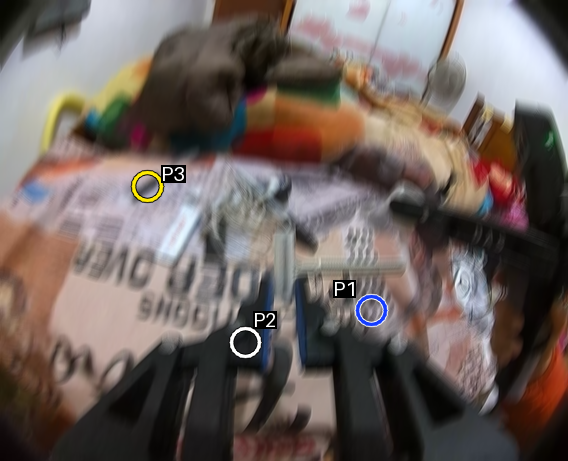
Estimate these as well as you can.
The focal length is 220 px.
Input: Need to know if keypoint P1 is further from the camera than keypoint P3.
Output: No
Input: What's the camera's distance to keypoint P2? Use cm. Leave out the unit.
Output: 7.6
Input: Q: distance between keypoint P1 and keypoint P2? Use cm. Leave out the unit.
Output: 17.7
